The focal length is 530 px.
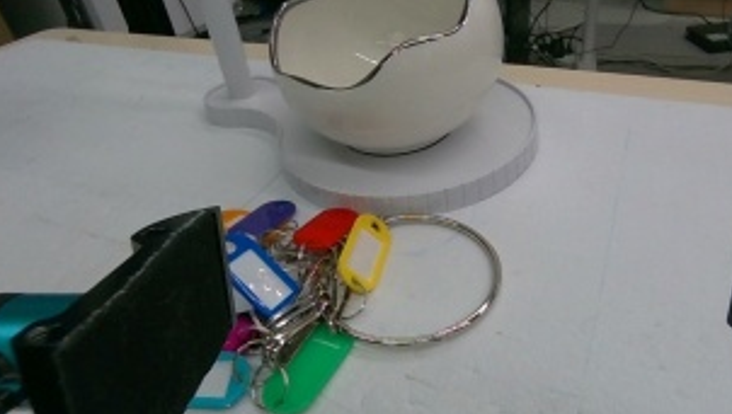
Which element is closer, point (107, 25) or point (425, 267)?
point (425, 267)

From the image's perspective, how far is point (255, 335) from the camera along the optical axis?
228 millimetres

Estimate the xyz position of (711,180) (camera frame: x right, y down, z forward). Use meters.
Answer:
(0.192, -0.015, 0.274)

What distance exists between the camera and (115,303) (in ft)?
0.209

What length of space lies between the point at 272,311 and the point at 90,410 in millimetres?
177

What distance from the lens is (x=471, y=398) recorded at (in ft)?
0.643

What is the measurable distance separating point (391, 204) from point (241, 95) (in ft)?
0.602

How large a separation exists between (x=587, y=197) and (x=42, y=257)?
0.302m

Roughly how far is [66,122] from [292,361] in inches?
13.43

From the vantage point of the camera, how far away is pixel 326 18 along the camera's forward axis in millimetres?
341

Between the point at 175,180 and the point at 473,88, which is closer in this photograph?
the point at 473,88

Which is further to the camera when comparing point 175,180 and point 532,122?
point 175,180

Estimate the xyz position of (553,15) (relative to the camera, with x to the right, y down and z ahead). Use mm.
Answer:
(832, -849, 2250)

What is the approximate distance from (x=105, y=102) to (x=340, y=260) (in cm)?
32.8

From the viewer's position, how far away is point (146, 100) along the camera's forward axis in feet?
1.531

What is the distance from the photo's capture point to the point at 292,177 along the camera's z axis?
1.052ft

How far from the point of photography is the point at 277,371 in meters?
0.213

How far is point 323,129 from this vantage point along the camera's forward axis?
0.296 meters

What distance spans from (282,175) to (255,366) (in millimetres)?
148

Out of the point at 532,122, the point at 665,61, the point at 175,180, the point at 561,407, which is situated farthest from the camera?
the point at 665,61

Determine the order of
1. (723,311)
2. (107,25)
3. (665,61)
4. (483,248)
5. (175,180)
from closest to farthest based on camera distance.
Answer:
(723,311), (483,248), (175,180), (107,25), (665,61)

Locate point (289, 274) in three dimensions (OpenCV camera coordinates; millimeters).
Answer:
(-35, 32, 254)

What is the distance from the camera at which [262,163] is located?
355mm
